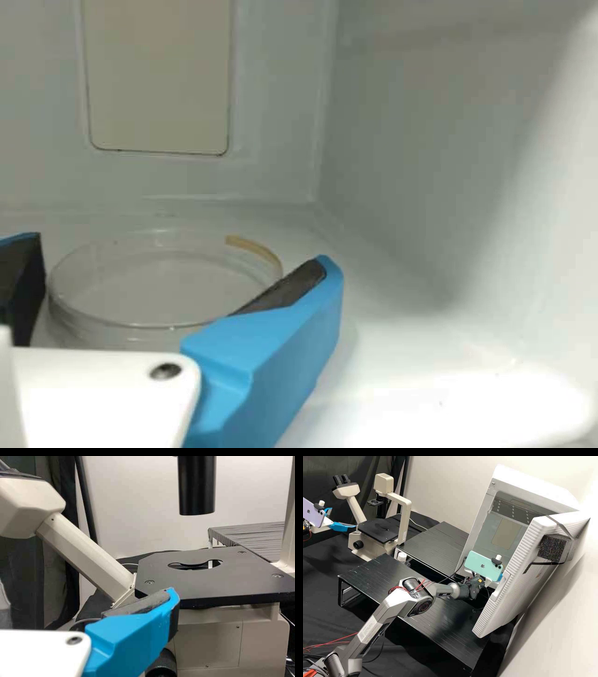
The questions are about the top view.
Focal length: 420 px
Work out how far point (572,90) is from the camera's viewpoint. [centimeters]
14.9 cm
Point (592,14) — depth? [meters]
0.142 m
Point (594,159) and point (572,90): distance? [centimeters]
2.7 cm
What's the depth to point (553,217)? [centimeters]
15.5 cm
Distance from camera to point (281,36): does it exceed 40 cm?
No
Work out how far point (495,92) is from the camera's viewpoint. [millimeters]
182 mm
